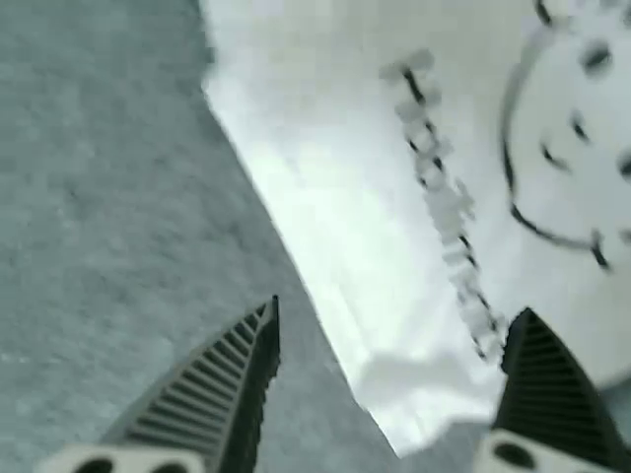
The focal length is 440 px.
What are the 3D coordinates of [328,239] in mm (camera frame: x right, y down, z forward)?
(7, 1, 196)

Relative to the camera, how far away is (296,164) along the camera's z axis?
0.185 m

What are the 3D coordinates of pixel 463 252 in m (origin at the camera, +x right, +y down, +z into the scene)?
(0.066, 0.006, 0.196)

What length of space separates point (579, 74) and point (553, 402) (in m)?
0.139

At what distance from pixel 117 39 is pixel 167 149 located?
4.3cm

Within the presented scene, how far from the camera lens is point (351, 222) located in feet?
0.634

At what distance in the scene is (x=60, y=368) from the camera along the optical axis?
0.733 feet

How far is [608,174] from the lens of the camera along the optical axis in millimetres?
184

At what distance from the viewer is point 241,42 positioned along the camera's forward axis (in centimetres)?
17.0

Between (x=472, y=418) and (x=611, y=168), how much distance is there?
133 millimetres

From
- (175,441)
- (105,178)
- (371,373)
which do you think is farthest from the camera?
(371,373)

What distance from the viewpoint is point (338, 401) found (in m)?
0.225

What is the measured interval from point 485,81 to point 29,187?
194 mm

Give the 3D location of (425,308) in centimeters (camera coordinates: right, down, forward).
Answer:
(5.1, 3.2, 20.5)

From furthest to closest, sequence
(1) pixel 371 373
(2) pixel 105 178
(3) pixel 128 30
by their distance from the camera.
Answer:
(1) pixel 371 373
(2) pixel 105 178
(3) pixel 128 30

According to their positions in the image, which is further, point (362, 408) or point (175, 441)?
point (362, 408)

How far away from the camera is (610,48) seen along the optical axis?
0.552 ft

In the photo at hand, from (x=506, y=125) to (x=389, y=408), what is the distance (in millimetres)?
143

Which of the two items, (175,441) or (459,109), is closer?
(175,441)

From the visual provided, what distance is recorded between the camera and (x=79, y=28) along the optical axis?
0.168 metres

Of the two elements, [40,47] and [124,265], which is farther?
[124,265]

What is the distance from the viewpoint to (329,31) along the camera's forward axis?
0.168 m

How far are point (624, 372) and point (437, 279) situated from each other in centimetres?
10.8
